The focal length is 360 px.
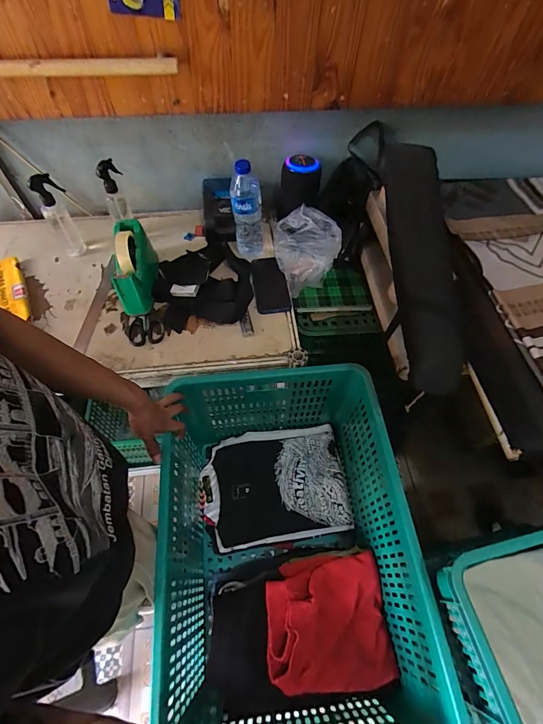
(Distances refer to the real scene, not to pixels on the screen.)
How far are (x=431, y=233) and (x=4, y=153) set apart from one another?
38.80 inches

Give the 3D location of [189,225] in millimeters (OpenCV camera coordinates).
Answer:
(-222, -368, 970)

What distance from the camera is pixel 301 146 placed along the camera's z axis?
896 mm

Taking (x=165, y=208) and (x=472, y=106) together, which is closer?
(x=472, y=106)

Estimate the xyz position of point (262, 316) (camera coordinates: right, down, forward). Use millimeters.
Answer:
(-20, -102, 798)

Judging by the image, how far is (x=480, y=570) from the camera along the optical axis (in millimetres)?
717

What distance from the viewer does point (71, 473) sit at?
352 millimetres

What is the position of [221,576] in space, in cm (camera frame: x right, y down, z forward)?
(-11.4, 48.5, 81.2)

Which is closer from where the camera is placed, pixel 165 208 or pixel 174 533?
pixel 174 533

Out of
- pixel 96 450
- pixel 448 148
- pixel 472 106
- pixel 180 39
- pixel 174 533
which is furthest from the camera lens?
pixel 448 148

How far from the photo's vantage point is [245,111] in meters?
0.801

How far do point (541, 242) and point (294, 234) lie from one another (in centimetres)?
58.6

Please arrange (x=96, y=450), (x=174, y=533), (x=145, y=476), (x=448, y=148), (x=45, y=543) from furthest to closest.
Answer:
(x=145, y=476)
(x=448, y=148)
(x=174, y=533)
(x=96, y=450)
(x=45, y=543)

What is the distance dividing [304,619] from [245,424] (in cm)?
43.7

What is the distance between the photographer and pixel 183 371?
0.746 m

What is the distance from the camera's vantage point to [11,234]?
3.155 feet

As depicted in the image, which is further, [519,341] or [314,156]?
[314,156]

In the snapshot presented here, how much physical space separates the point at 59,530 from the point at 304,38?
3.027ft

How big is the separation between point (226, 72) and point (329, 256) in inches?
16.81

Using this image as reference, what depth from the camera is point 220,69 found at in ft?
2.399

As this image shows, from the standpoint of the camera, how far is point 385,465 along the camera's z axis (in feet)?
2.207

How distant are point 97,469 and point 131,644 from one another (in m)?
1.029

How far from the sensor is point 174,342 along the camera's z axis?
0.773 meters
